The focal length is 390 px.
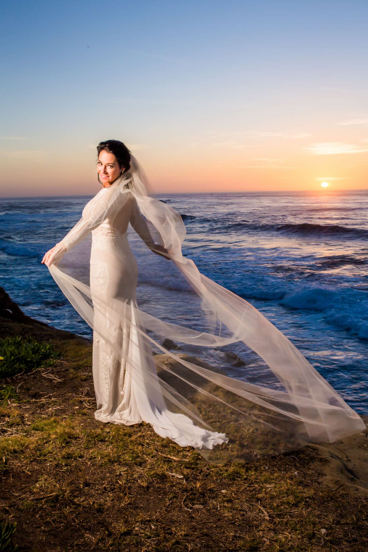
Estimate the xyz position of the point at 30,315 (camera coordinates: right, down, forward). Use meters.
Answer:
(-3.27, 0.85, 8.34)

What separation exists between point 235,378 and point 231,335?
44 centimetres

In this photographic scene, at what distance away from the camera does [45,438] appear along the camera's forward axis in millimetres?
3232

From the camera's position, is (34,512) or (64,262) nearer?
(34,512)

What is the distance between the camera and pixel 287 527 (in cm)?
238

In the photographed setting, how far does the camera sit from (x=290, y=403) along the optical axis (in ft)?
11.0

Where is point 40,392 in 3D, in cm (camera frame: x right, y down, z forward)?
(-150, 122, 409)

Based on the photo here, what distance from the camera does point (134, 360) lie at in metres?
3.43

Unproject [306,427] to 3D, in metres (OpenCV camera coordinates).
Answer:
(1.03, 1.28, 3.31)

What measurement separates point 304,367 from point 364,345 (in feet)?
14.2

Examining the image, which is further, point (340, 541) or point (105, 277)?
point (105, 277)

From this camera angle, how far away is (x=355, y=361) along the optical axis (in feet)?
20.5

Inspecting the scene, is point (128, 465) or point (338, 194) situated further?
point (338, 194)

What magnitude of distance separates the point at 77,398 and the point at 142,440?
3.50 feet

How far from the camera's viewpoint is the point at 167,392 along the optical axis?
10.9 feet

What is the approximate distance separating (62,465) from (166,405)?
960mm

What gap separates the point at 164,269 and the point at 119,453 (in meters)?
1.67

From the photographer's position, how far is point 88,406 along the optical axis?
3844 millimetres

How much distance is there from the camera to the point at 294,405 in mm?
3342

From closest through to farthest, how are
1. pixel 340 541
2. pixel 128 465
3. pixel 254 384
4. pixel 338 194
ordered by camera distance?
pixel 340 541
pixel 128 465
pixel 254 384
pixel 338 194

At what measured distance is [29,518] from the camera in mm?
2375

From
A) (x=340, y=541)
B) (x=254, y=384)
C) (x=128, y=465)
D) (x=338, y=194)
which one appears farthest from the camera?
(x=338, y=194)

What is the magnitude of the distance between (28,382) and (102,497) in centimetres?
210
